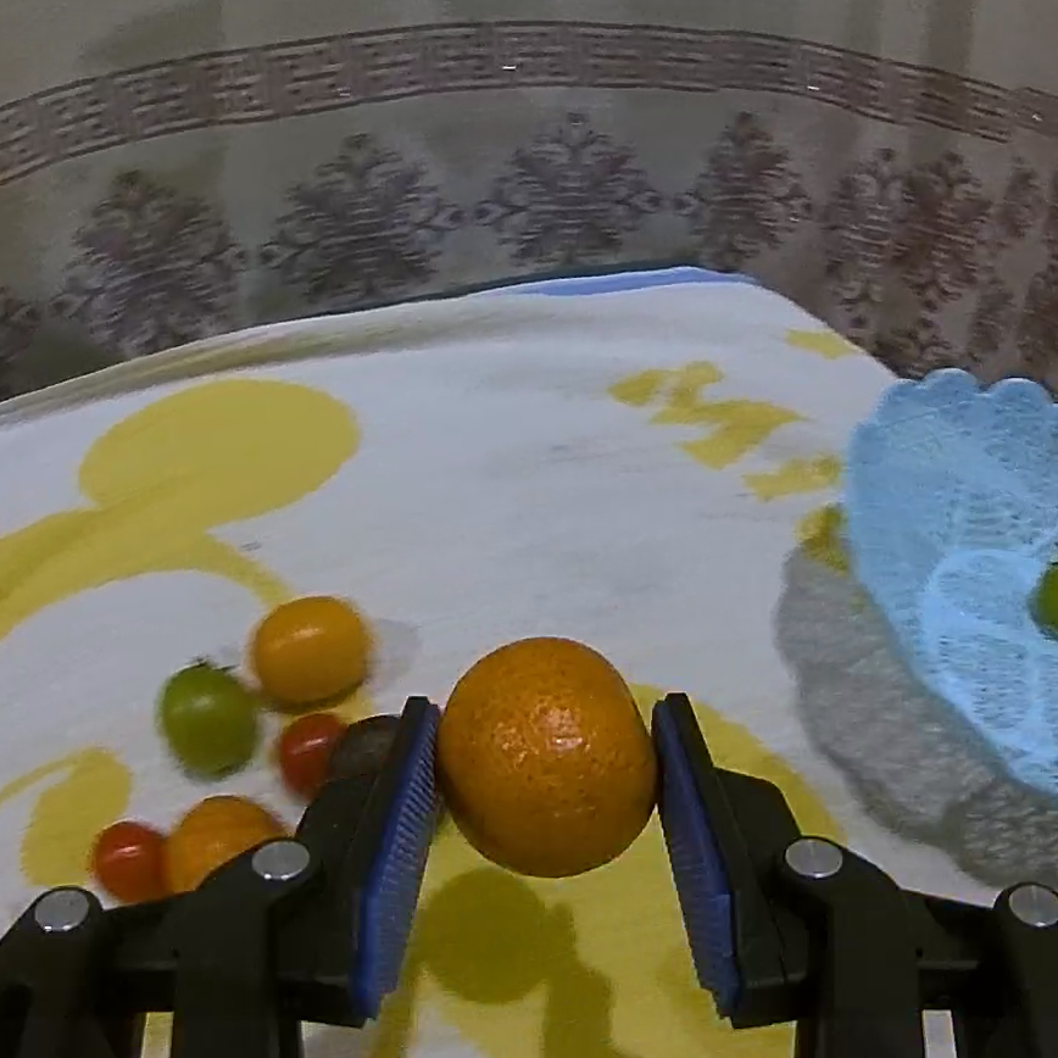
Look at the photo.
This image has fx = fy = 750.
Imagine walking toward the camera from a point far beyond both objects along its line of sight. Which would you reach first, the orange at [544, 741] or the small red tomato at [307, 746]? the small red tomato
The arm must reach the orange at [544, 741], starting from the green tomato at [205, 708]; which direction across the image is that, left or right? right
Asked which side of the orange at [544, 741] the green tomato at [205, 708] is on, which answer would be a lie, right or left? right
